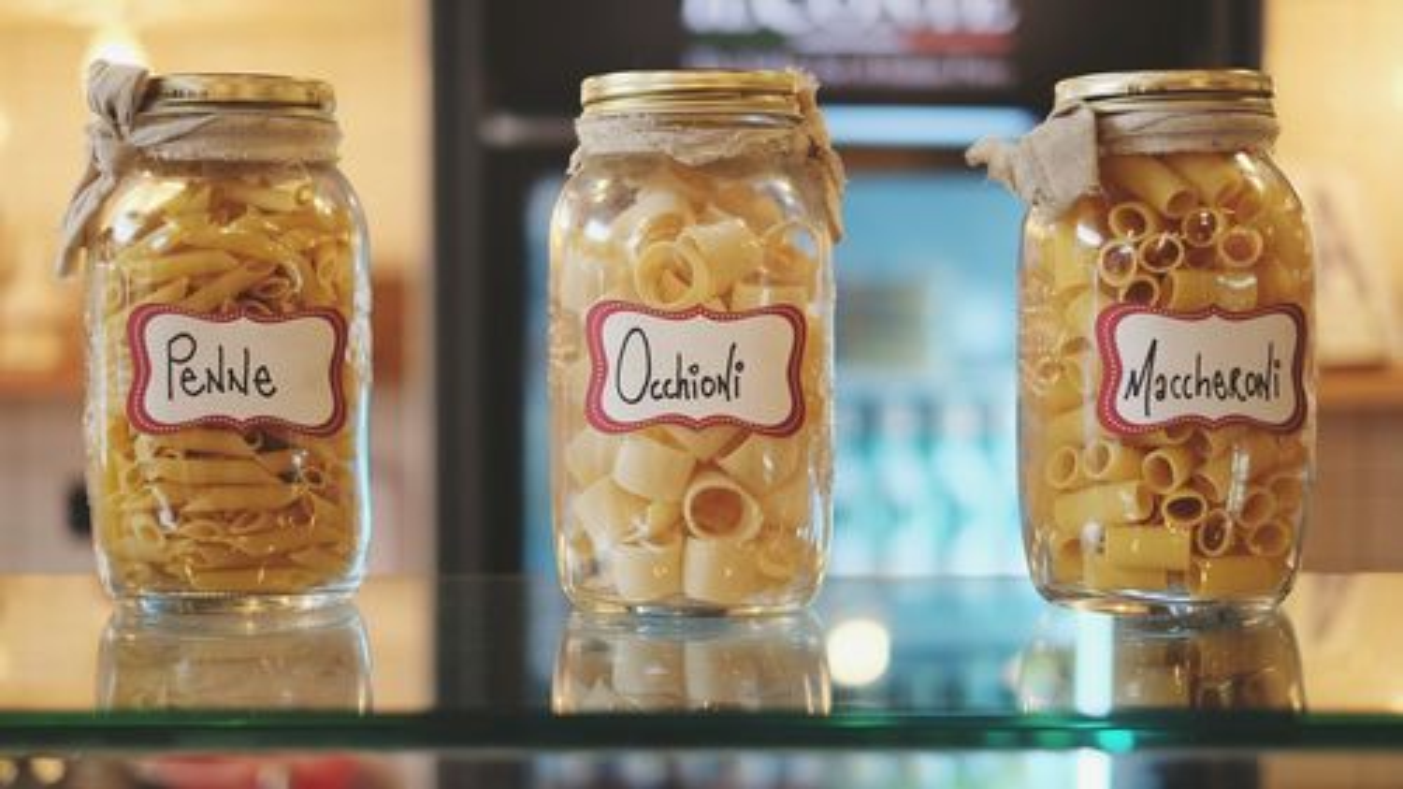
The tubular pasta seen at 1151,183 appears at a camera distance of 4.7 feet.
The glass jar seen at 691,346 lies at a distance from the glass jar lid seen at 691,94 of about 0.4 feet.
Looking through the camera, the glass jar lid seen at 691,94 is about 4.7 feet away.
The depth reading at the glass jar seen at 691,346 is 4.7 feet.
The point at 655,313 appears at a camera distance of 4.7 feet.
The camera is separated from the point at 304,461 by 4.8 feet.
